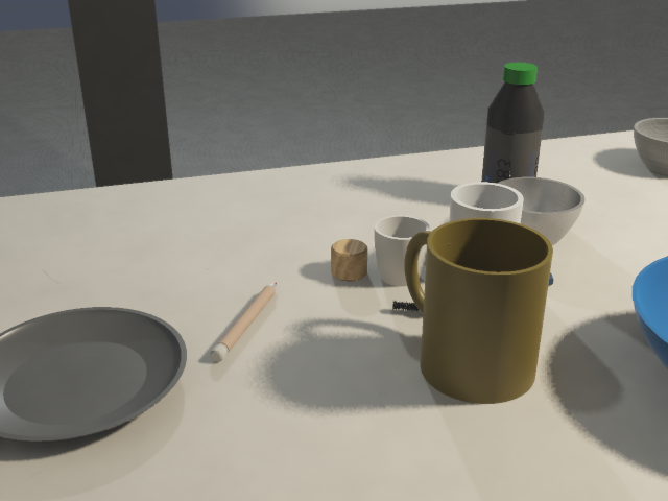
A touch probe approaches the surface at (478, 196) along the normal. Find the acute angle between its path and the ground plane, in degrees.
1°
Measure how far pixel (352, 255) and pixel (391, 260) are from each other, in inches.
1.3 inches
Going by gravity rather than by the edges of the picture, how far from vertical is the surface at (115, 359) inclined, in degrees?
90°
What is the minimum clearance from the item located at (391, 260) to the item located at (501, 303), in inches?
1.8 inches
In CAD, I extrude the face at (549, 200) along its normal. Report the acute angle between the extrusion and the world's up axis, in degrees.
68°
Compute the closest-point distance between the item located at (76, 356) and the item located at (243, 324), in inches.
0.7 inches
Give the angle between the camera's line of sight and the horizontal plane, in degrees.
28°
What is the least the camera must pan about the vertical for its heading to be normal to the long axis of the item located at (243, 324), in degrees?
71°
